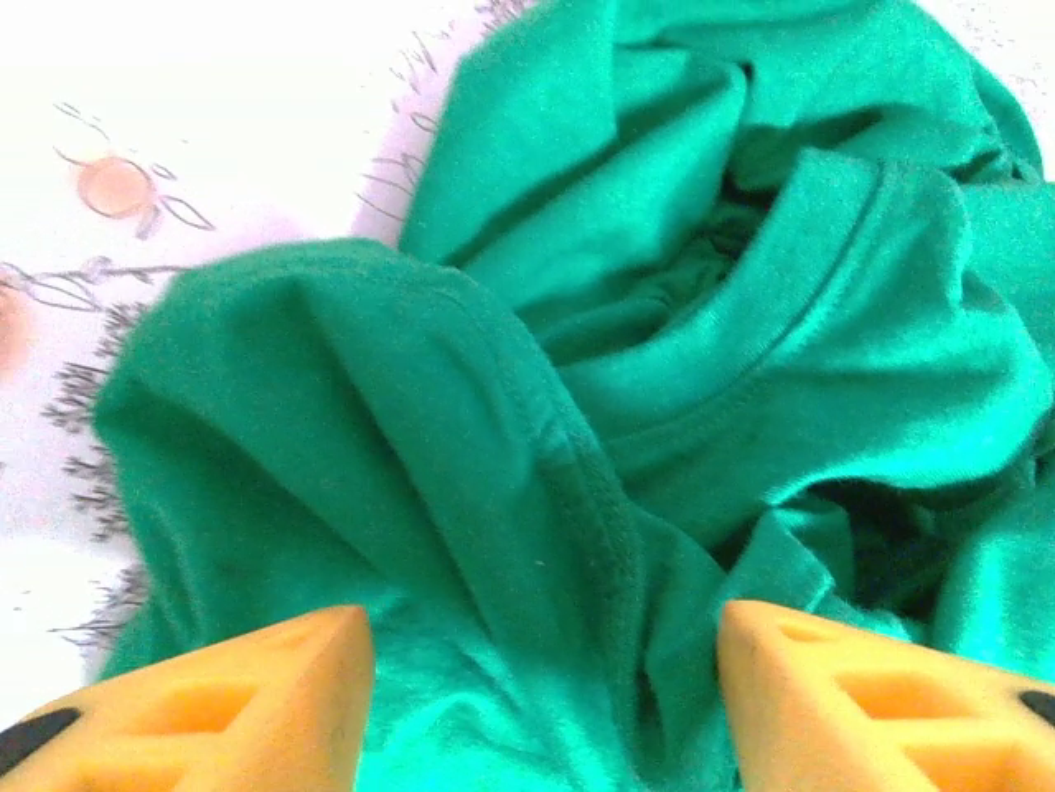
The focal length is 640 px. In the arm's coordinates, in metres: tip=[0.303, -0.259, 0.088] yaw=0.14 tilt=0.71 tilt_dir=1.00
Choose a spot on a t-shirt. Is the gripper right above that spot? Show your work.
T-shirt: at (701, 339)
Spot straight below the gripper: (515, 617)
Offset right in the picture: about 0.054 m
Offset up in the picture: about 0.050 m
Picture right, in the arm's axes = (cos(yaw), sin(yaw)) = (cos(0.14), sin(0.14)) = (0.990, 0.140)
Picture up, in the arm's axes = (-sin(yaw), cos(yaw)) = (-0.140, 0.990)
Move = offset right * picture right + offset up * picture up = 0.054 * (0.990, 0.140) + 0.050 * (-0.140, 0.990) = (0.046, 0.057) m
Target = tip + move = (0.303, -0.259) + (0.046, 0.057) = (0.349, -0.202) m
Length of the move = sqrt(0.046^2 + 0.057^2) = 0.073 m
Lined up (within 0.02 m)? 0.073 >= 0.02, so no
